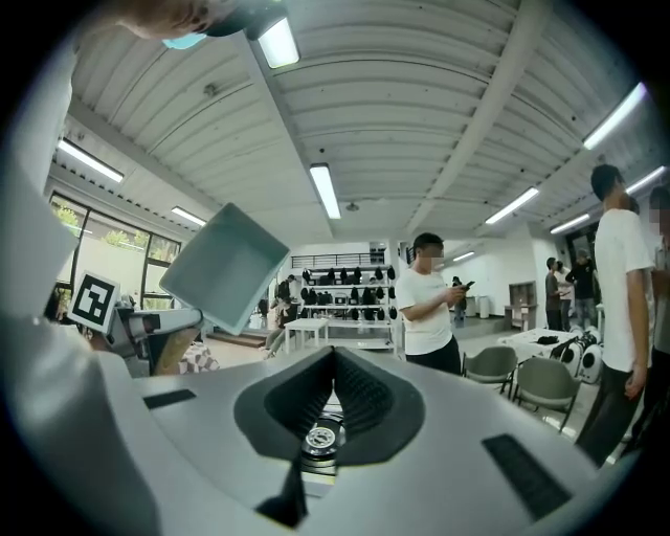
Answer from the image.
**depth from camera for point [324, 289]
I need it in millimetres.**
3553 millimetres

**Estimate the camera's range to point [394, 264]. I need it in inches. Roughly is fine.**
144 inches

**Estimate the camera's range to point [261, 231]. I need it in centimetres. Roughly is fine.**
29 centimetres

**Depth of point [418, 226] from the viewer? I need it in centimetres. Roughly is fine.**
365 centimetres

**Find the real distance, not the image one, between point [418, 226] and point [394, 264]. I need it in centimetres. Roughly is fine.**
117 centimetres

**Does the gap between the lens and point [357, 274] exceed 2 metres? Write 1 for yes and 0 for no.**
1

